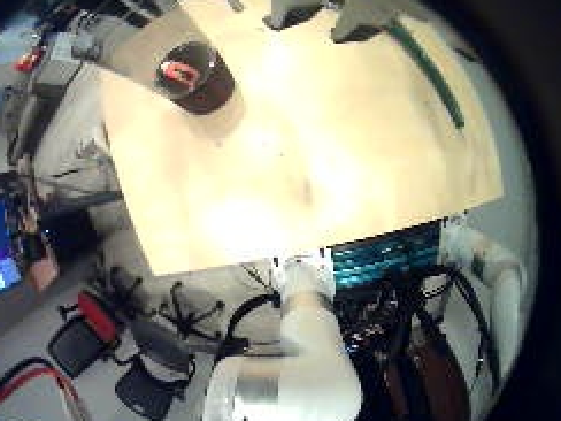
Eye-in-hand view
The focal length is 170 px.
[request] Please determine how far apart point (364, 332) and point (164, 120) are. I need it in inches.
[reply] approx. 32.9 in
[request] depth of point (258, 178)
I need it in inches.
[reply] approx. 12.7 in
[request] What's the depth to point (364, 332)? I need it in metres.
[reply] approx. 0.490 m
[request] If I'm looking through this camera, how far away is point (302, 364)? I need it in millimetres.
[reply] approx. 134 mm
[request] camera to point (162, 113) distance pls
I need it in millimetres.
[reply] approx. 298 mm
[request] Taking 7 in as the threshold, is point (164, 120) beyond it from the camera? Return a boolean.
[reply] true
